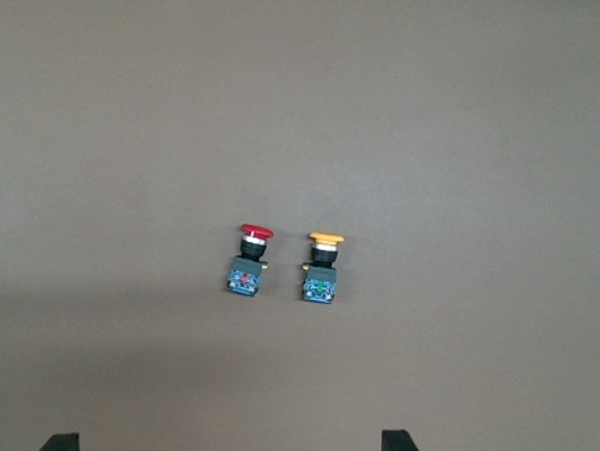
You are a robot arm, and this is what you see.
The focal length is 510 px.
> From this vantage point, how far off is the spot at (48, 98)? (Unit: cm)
58.9
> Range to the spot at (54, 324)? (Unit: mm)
581
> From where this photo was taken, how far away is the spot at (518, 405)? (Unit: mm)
603
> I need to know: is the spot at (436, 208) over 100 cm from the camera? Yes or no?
no
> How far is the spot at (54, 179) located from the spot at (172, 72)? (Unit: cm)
18.7
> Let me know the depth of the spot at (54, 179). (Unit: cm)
58.7
